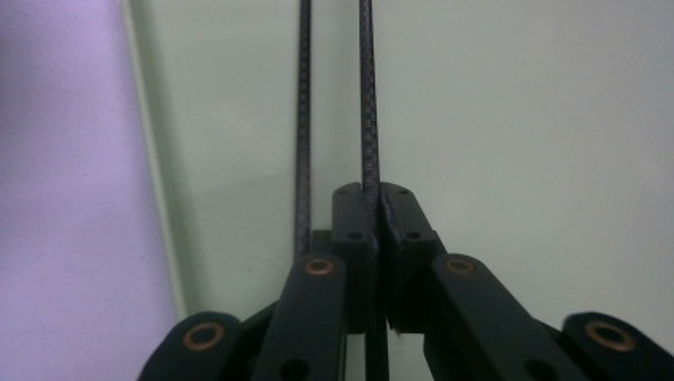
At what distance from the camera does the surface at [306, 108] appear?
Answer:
~0.132 meters.
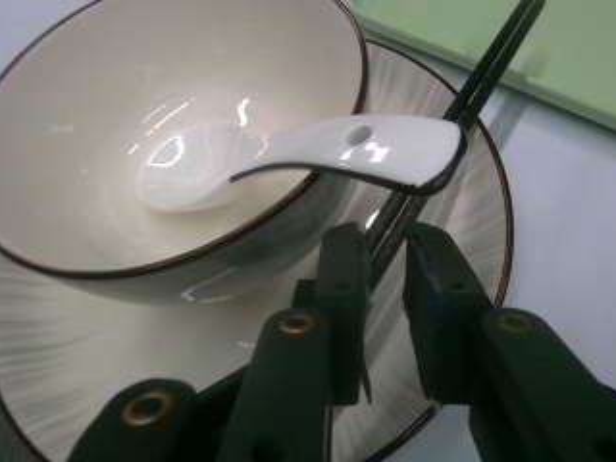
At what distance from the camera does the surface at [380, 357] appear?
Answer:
~0.137 meters.
